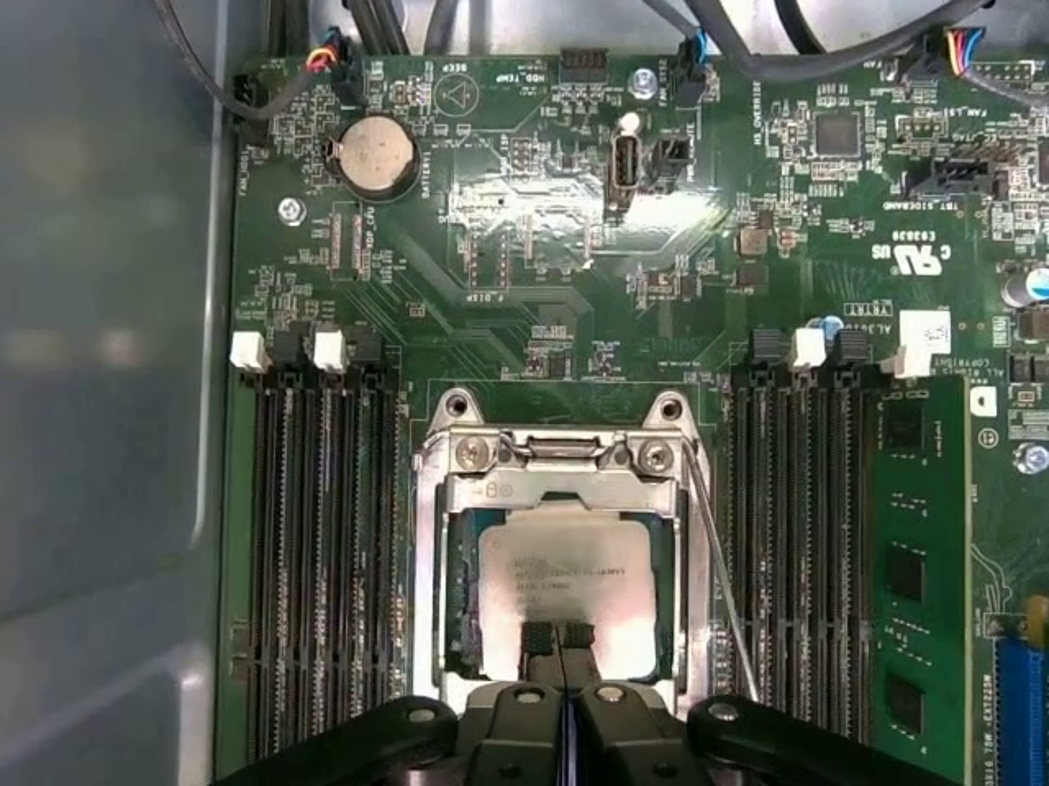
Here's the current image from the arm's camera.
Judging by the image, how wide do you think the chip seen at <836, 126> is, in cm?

1

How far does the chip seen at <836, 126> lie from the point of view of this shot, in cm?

17

